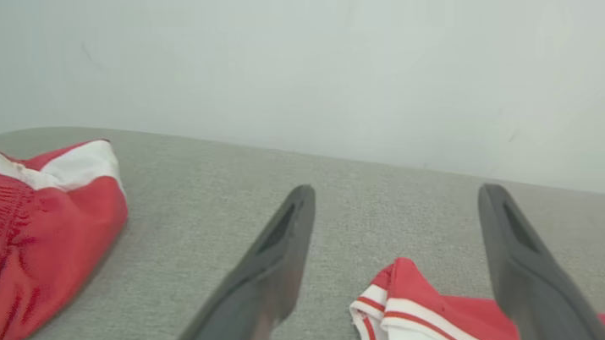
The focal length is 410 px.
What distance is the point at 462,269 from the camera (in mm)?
275

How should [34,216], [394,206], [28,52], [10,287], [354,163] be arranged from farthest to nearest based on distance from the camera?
[28,52] → [354,163] → [394,206] → [34,216] → [10,287]

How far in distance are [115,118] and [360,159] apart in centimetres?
33.6

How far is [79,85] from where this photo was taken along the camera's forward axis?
1.963 feet

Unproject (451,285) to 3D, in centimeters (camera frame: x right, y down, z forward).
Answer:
(9.9, 7.8, 26.0)

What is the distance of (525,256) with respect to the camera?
0.243ft

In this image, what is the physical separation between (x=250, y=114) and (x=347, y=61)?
0.497ft

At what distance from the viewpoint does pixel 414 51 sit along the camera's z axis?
525 mm

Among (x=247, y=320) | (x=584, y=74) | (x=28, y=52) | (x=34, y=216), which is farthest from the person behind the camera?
(x=28, y=52)

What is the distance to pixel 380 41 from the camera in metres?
0.526

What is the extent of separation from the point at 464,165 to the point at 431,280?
36.5cm

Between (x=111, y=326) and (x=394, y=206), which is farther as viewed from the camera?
(x=394, y=206)

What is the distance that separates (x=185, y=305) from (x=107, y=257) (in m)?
0.066

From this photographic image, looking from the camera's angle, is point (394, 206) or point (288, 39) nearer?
point (394, 206)

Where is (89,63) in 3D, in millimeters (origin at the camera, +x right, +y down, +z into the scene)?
(-265, -135, 585)

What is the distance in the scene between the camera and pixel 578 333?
5.6 centimetres

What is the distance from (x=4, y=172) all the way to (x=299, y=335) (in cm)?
20.1

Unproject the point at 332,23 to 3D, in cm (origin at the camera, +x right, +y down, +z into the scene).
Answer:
(3.9, -18.5, 52.5)

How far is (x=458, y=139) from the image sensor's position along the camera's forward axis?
56.8 centimetres

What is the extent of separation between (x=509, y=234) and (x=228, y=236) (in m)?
0.236

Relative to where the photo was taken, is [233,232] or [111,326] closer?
[111,326]

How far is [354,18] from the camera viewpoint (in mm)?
520

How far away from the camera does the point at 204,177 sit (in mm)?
368
